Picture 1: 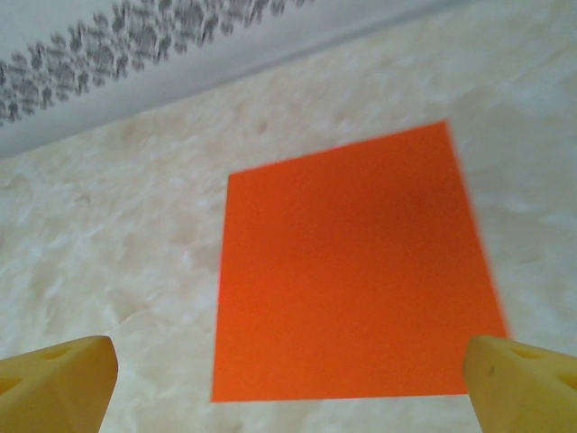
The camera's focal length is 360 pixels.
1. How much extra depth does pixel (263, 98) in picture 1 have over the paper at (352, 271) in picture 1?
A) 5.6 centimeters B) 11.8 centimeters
B
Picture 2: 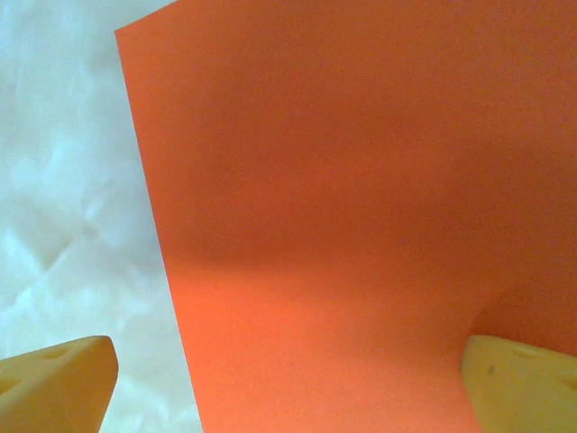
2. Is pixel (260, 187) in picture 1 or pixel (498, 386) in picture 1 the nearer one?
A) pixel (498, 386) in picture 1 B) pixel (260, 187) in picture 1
A
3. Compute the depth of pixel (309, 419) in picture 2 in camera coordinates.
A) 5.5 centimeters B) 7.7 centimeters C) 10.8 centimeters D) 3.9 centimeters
C
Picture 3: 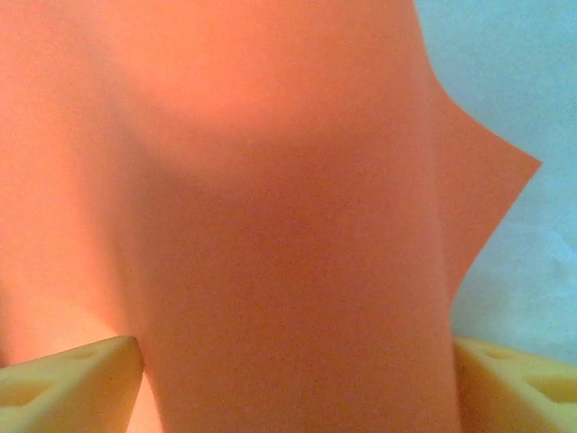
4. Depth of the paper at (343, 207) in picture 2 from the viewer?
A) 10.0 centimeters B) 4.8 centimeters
A
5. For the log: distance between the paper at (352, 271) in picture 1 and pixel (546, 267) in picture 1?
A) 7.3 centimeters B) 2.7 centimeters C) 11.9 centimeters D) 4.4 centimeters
C
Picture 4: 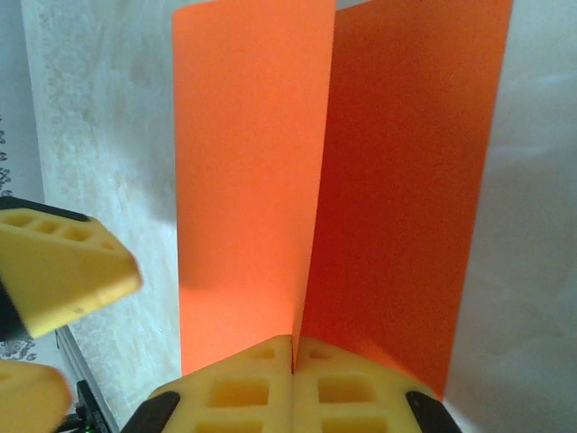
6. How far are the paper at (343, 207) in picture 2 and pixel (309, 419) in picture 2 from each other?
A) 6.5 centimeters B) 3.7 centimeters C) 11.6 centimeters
A
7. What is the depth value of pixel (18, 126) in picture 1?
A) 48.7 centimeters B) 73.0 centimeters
A
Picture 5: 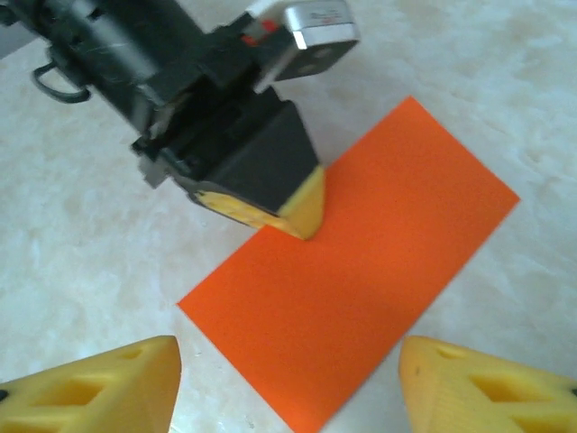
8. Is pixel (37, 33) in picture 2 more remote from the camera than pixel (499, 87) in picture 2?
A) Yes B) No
A
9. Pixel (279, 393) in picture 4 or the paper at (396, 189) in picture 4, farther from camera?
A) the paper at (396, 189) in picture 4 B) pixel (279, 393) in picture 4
A
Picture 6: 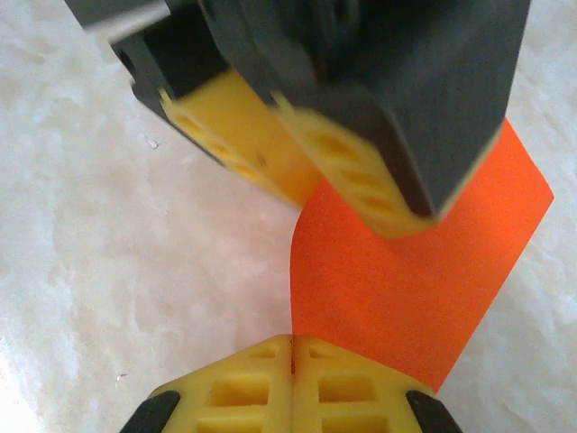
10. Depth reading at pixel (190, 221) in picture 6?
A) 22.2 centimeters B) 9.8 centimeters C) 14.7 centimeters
C
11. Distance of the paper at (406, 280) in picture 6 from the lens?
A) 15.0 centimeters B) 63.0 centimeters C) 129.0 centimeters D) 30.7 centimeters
A
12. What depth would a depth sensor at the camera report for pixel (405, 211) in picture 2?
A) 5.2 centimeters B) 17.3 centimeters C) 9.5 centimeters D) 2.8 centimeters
C
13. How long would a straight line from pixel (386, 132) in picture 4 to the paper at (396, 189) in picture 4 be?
1.5 centimeters
